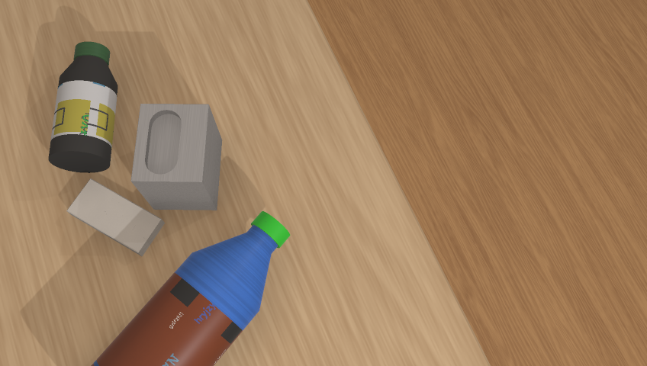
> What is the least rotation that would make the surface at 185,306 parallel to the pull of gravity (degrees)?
87°
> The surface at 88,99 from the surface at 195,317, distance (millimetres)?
214 millimetres
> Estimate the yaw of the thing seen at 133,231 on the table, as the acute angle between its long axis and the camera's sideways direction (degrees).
30°
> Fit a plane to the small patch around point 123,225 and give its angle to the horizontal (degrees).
0°
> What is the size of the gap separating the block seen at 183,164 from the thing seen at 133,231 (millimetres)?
5 millimetres
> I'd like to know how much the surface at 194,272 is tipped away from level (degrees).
25°
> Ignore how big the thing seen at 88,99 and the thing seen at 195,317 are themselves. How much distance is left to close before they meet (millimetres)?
115 millimetres
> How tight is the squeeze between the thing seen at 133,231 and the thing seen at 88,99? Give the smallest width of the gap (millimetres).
10 millimetres
